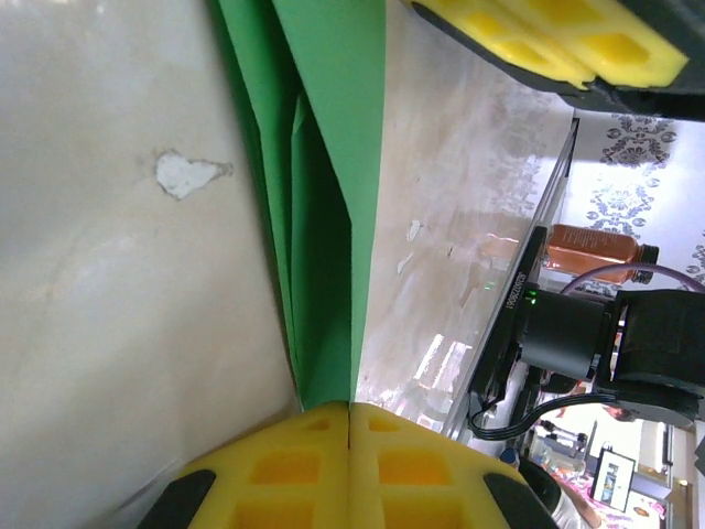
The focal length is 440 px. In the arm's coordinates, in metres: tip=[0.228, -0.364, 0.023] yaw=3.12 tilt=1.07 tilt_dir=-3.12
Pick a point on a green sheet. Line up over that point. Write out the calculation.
Green sheet: pixel (304, 60)
Going straight down, the gripper lands at: (318, 413)
Gap right in the image ~ -0.010 m
Gap up in the image ~ 0.072 m
Image right, in the arm's axes = (cos(yaw), sin(yaw)) = (cos(3.12), sin(3.12)) = (-1.000, 0.022)
Image up, in the arm's axes = (-sin(yaw), cos(yaw)) = (-0.022, -1.000)
Move = gap right * image right + gap up * image up = -0.010 * (-1.000, 0.022) + 0.072 * (-0.022, -1.000) = (0.008, -0.072) m
Goal = tip + move = (0.228, -0.364) + (0.008, -0.072) = (0.236, -0.436) m
Length of the move = sqrt(0.008**2 + (-0.072)**2) = 0.072 m
Already lined up (within 0.02 m)? 0.072 >= 0.02, so no
